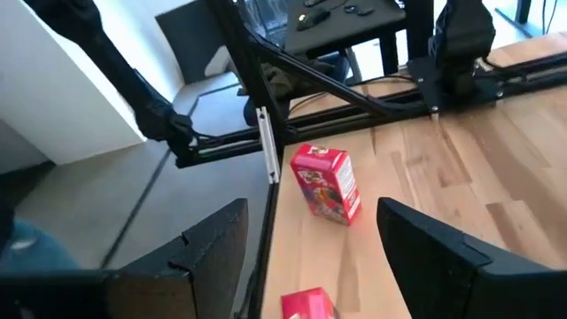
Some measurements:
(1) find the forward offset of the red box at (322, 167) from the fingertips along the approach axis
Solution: 10.1 inches from the fingertips.
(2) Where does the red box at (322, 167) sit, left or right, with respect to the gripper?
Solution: My answer: right.
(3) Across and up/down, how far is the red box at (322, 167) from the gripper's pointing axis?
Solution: Shift 1.3 inches to the right and 3.4 inches down.
